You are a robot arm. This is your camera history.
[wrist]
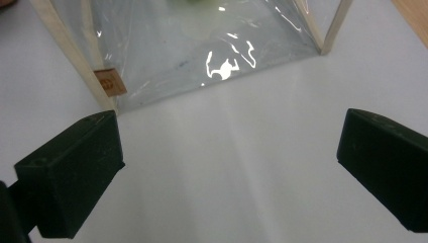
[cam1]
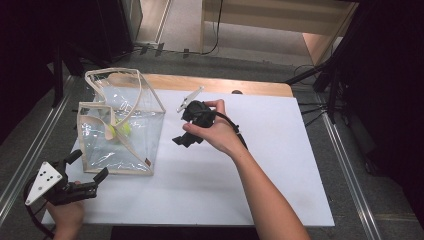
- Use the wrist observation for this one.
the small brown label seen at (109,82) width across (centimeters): 1.7
